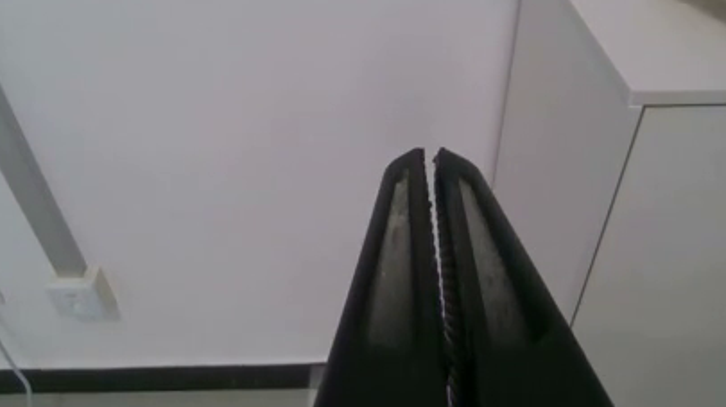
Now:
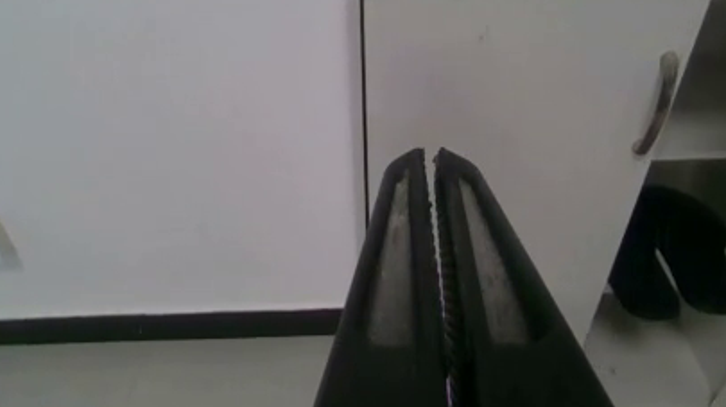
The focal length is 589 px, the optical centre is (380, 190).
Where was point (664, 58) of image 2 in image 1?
out of view
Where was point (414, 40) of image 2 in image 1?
[686, 155]
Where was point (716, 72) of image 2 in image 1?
out of view
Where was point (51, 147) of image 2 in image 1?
[168, 205]
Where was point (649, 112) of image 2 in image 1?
out of view
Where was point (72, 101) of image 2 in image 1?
[197, 160]
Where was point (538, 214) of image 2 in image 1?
out of view
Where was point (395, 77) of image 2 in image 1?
[652, 191]
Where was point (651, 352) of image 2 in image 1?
out of view
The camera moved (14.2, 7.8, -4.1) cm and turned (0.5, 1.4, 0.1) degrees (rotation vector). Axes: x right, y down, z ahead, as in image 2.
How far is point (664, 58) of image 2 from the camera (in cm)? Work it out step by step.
In image 1: out of view, so can't triangulate
Depth by eye ≈ 39.7 cm
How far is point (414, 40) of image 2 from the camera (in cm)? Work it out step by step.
In image 1: (686, 155)
Lens distortion: small
With the camera's turn undone = (686, 155) rotated by (-0.5, -1.4, -0.1) degrees = (668, 160)
Disparity in x = 668 - 414 = 254 px
Pixels from centre = 668 - 380 = 288 px
Depth = (focal length × move right - pixels from centre × move ahead) / disparity = (589 × 14.2 - 288 × (-4.1)) / 254 = (8363.8 - (-1180.8)) / 254 = 9544.6 / 254 = 37.6 cm
